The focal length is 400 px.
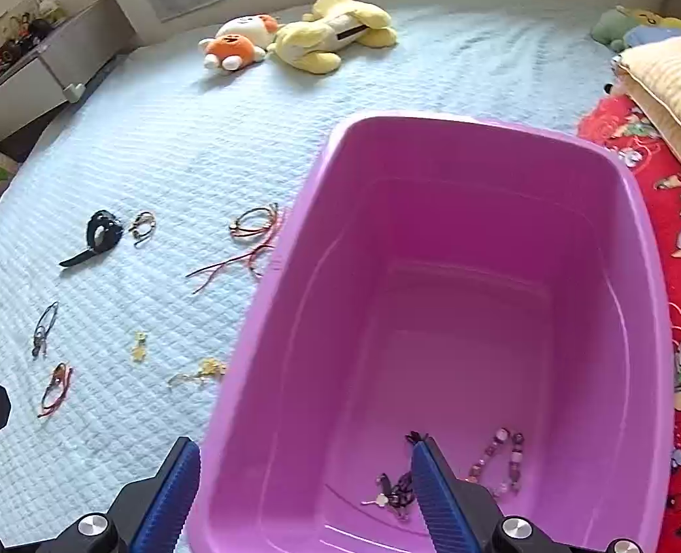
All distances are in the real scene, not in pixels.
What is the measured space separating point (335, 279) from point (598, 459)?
0.245 m

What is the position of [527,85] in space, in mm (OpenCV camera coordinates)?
(342, -364, 622)

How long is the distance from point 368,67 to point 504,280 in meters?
0.524

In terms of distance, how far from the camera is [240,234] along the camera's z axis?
52.4cm

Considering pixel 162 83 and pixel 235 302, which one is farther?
pixel 162 83

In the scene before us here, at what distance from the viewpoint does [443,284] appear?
433mm

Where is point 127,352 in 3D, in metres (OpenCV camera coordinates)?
(-0.272, 0.089, 0.456)

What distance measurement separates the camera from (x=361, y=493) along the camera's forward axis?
0.328 metres

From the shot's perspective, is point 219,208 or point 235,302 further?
point 219,208

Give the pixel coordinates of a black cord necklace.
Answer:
(395, 487)

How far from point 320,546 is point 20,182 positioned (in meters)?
1.132

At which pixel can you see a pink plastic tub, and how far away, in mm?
(650, 327), 193 mm

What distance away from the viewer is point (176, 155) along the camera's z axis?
0.669m

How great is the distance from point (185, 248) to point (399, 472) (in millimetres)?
404

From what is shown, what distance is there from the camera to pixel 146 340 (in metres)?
0.460

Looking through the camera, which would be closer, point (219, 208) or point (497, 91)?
point (219, 208)

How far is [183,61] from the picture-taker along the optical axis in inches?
36.81

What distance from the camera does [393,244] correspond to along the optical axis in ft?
1.424

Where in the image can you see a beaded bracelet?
[500, 464]

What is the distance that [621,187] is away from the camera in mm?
253
